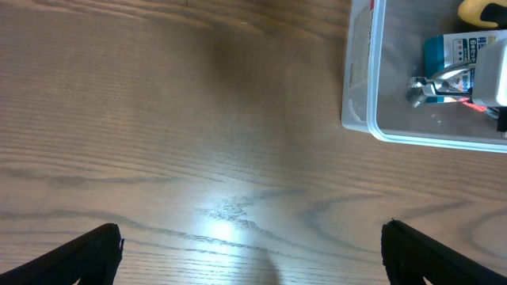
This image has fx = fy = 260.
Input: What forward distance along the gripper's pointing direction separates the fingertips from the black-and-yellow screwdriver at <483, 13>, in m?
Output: 0.253 metres
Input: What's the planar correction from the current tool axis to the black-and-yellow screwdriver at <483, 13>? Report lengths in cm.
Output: right: 25.6 centimetres, up: 7.7 centimetres
